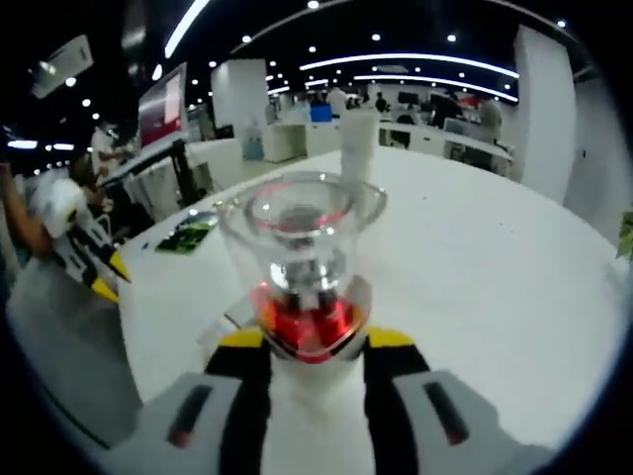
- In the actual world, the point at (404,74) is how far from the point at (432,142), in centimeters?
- ~415.9 cm
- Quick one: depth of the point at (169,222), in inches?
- Maybe 16.4 in.
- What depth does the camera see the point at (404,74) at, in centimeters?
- Depth: 392.5 cm.
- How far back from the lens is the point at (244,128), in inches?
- 146.1 in, roughly.
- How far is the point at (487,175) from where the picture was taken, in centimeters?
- Its depth is about 62.1 cm.
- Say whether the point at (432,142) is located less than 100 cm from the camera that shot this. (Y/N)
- N
